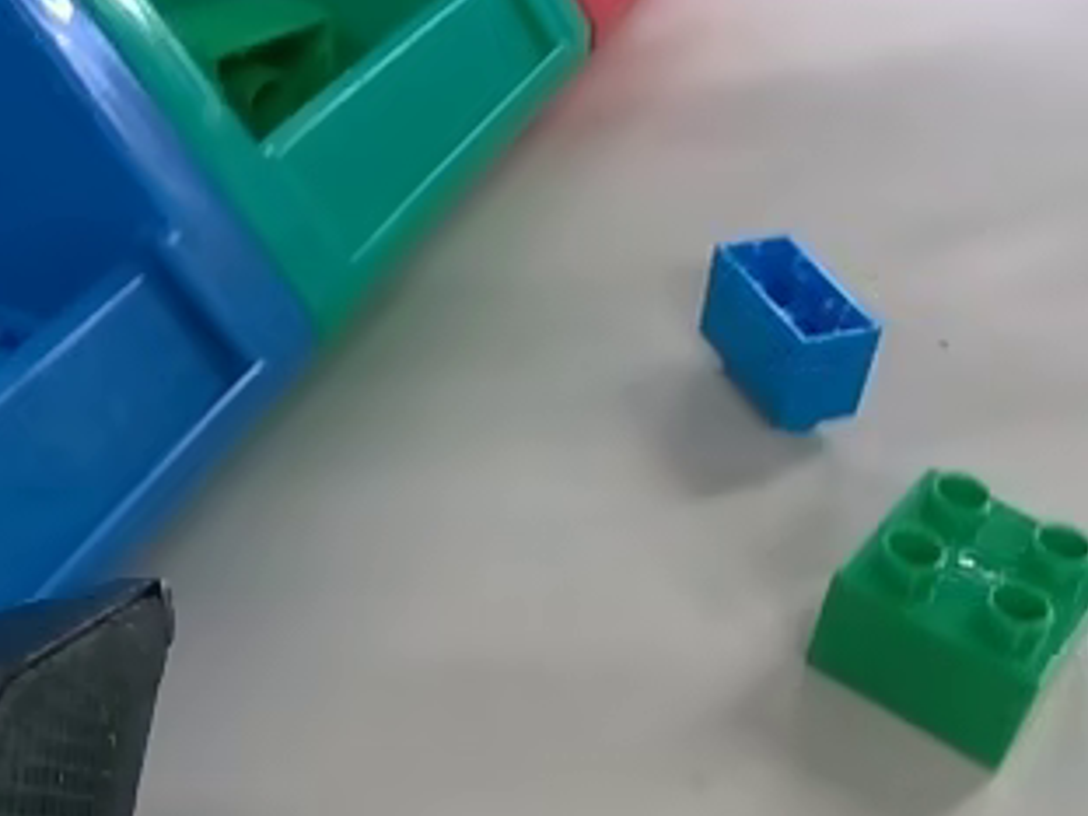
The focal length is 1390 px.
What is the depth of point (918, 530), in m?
0.199
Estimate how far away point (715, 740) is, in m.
0.197
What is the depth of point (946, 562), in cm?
19.5
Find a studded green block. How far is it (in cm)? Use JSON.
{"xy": [963, 614], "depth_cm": 19.3}
